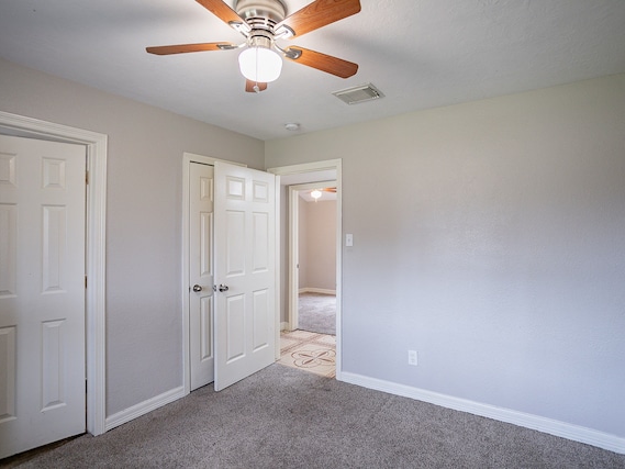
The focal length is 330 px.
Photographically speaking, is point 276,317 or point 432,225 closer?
point 432,225

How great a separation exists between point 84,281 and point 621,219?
364 cm

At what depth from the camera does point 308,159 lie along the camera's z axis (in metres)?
3.45

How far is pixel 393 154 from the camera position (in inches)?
116

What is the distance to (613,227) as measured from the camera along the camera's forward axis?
209cm

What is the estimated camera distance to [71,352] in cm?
238

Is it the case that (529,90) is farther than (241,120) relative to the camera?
No

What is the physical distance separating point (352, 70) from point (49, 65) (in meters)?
1.89

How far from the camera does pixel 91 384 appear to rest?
243cm

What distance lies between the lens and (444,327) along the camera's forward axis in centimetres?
270

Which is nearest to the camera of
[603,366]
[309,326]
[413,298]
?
[603,366]

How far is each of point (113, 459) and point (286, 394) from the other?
1.28 meters

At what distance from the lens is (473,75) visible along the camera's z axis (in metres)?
2.15

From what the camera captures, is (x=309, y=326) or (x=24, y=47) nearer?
(x=24, y=47)

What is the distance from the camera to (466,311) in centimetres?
259

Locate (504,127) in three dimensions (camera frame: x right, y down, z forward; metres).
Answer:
(1.45, -0.80, 2.45)

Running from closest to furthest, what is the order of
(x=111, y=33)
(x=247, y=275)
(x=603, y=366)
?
(x=111, y=33), (x=603, y=366), (x=247, y=275)

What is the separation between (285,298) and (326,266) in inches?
134

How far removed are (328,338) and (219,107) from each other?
318cm

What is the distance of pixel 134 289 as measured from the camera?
8.63ft

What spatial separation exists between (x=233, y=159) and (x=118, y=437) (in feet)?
8.12

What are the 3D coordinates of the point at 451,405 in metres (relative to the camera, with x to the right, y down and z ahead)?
(1.13, 1.38, 2.65)

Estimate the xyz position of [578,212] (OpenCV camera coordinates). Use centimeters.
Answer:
(180, -15, 219)
